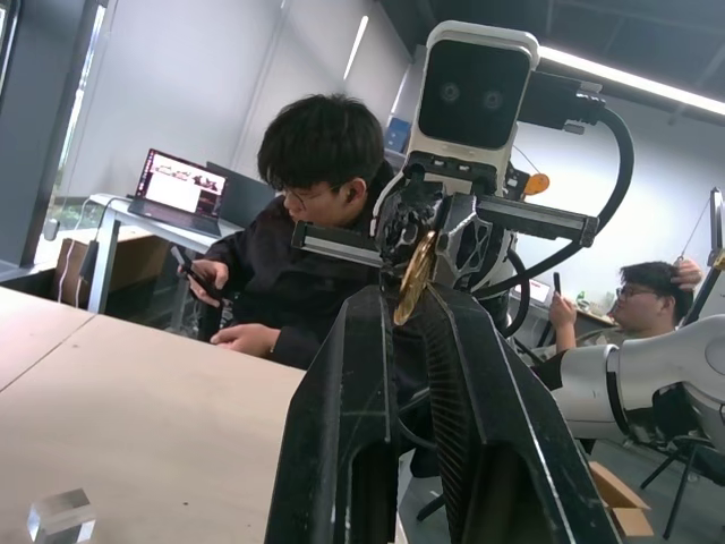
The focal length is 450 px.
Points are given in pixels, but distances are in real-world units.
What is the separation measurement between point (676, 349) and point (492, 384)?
308mm

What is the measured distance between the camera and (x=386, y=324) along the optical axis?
0.256 feet

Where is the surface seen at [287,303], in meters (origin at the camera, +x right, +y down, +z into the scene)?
(-0.158, 0.068, 0.923)

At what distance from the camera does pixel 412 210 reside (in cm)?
11.9

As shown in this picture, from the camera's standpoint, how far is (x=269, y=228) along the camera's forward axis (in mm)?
958

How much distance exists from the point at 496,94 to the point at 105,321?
0.631m

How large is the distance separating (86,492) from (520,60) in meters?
0.397

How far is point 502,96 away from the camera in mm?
177

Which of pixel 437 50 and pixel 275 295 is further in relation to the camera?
pixel 275 295

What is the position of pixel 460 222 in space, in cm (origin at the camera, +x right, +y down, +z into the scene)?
(2.4, -1.2, 11.4)

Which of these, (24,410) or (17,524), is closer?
(17,524)

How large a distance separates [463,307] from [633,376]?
0.296 metres

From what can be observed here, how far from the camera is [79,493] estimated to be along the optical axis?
1.006ft

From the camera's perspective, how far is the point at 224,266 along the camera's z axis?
948mm

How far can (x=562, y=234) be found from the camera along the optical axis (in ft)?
0.556

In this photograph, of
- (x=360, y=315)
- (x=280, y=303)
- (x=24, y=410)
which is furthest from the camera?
(x=280, y=303)

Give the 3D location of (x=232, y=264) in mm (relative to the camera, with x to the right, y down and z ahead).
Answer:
(-290, -11, 998)

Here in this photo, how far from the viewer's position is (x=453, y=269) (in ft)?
0.380

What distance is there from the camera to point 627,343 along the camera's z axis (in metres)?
0.335

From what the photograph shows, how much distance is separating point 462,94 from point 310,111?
72.2cm

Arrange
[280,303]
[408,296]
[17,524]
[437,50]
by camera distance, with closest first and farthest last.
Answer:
[408,296]
[437,50]
[17,524]
[280,303]

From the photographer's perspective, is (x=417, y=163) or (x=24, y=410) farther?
(x=24, y=410)

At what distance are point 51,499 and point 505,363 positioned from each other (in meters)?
0.354
